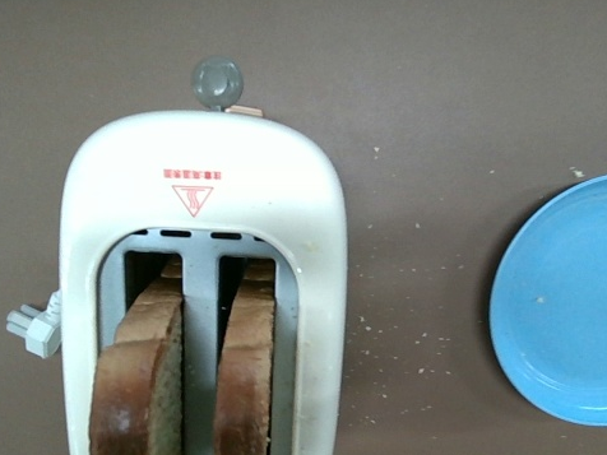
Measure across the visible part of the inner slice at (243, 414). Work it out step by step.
True span: about 1.8 cm
Edge pixels: (216, 413), (269, 416)
Span in pixels = sqrt((269 - 216)^2 + (416 - 413)^2) = 53 px
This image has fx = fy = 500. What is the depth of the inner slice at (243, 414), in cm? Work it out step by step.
Distance = focal length * true span / span in pixels = 500 * 1.8 / 53 = 17.0 cm
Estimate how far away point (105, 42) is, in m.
0.34
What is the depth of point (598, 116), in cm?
36.8
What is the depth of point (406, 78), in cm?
35.6
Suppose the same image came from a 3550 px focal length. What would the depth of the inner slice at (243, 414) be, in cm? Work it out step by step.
Distance = focal length * true span / span in pixels = 3550 * 1.8 / 53 = 120.6 cm
